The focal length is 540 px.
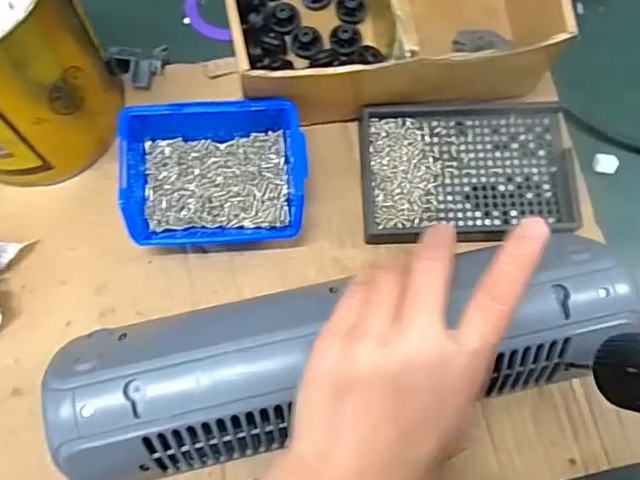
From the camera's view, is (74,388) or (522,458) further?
(522,458)

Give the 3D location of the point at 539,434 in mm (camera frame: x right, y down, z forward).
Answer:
(136, 121, 335)

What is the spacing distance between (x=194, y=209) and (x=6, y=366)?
0.152 metres

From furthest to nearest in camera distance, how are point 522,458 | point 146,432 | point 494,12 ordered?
point 494,12, point 522,458, point 146,432

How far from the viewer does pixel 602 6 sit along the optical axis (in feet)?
1.405

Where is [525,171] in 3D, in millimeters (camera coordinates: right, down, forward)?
(137, -45, 369)

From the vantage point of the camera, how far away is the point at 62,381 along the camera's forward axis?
0.251 metres

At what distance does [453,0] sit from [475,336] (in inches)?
10.90

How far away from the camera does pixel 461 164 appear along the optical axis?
367mm

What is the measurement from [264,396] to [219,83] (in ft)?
0.769

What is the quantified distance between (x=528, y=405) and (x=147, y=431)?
0.766 ft

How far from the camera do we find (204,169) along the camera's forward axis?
1.171 ft

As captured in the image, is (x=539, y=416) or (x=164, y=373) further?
(x=539, y=416)

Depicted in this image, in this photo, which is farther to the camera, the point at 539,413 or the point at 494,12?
the point at 494,12

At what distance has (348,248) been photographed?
0.361m

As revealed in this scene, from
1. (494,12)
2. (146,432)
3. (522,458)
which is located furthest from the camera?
(494,12)

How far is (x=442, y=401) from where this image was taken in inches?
8.76

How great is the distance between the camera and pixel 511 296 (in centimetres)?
23.9

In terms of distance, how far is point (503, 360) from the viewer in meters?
0.278

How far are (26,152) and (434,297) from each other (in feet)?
0.833

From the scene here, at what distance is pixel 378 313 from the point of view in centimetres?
24.4

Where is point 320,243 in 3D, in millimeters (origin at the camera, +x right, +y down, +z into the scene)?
(0, 2, 360)

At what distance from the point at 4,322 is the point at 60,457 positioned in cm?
12.1
